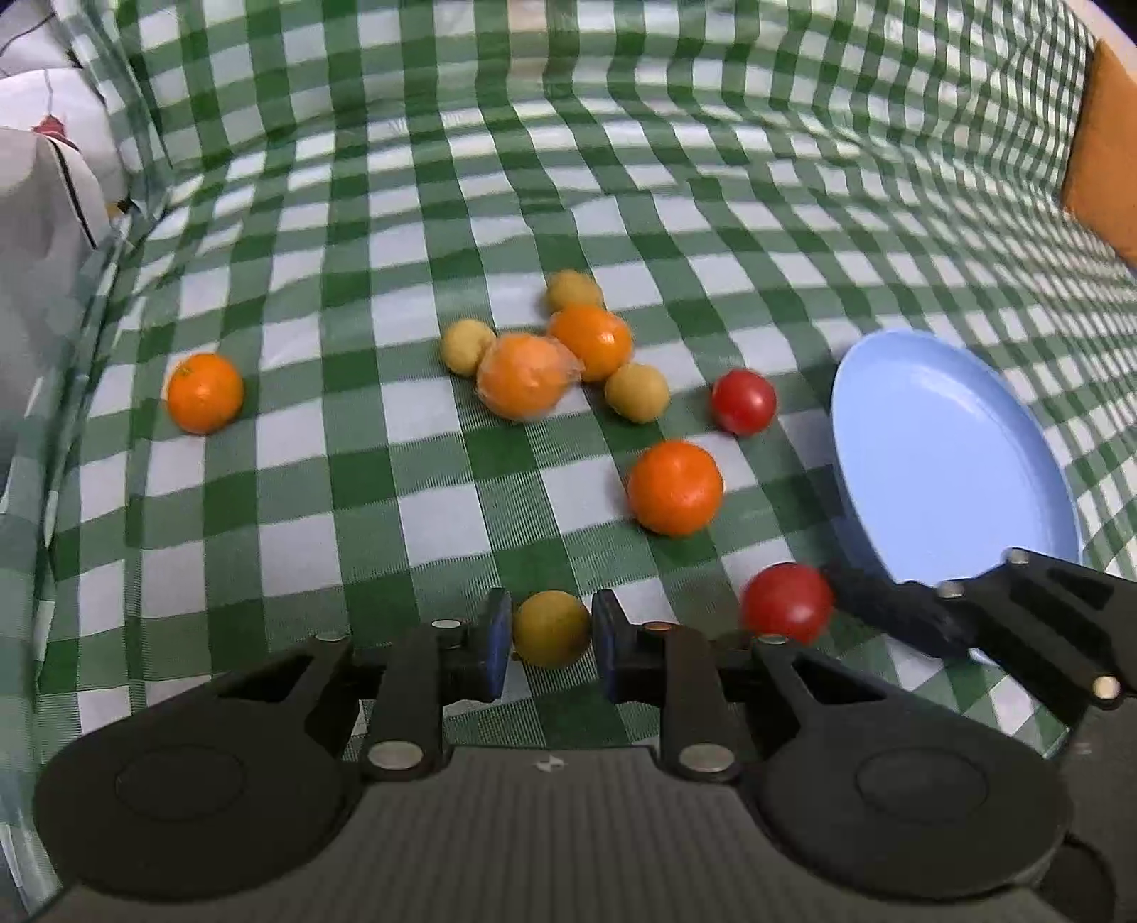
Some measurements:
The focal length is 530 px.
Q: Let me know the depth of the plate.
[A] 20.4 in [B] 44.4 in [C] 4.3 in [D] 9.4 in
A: D
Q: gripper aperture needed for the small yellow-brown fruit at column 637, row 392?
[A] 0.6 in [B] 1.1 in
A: B
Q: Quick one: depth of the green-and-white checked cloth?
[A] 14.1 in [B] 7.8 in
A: A
